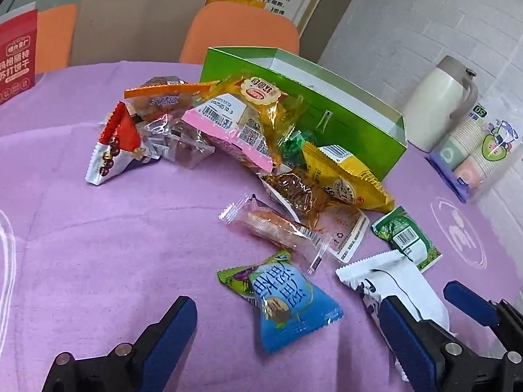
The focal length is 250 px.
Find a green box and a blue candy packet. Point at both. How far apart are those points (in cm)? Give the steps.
Green box: pixel (345, 116), depth: about 24.0 cm
Blue candy packet: pixel (292, 305), depth: about 12.7 cm
Offset across the image: about 17.4 cm
Depth offset = 24.0 - 12.7 = 11.3 cm
Distance = sqrt(offset across the image^2 + depth offset^2) = sqrt(17.4^2 + 11.3^2) = 20.7 cm
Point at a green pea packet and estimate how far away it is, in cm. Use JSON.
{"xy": [396, 228], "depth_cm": 22.2}
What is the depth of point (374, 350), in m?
0.151
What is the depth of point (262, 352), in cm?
12.6
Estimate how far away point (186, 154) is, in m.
0.179
